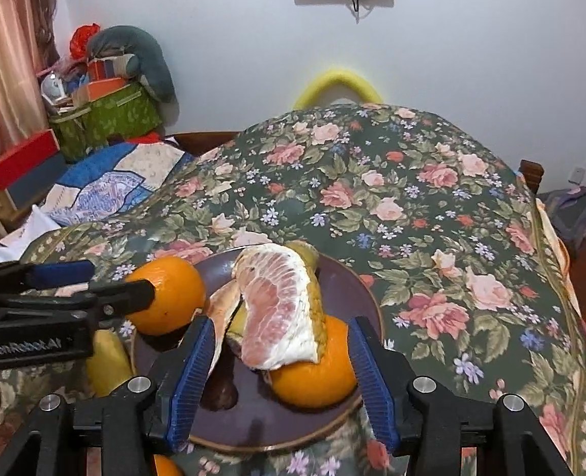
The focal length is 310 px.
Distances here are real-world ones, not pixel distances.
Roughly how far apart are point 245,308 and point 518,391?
0.231 m

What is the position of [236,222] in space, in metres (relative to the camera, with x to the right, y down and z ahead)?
(-0.070, -0.019, 0.388)

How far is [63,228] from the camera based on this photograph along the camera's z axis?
0.394 meters

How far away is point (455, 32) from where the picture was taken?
3.130 feet

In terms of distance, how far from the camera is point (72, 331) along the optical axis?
3.84 inches

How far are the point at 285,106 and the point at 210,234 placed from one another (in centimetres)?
122.4

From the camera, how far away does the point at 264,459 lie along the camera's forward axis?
0.160 metres

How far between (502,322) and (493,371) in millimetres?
47

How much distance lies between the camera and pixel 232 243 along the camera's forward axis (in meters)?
0.346

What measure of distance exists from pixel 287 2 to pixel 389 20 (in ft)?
1.437

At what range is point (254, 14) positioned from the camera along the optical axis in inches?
45.16

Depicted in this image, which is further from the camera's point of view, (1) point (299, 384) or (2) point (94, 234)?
(2) point (94, 234)

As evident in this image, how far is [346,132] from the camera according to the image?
0.494m

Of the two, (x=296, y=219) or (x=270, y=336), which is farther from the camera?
(x=296, y=219)

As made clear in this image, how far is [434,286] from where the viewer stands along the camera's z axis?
0.897ft

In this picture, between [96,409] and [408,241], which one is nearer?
[96,409]

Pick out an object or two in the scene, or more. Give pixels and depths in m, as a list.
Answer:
- large pomelo segment [278, 307]: 0.183 m

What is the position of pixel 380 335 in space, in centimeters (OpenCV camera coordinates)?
(6.4, 7.0, 21.5)
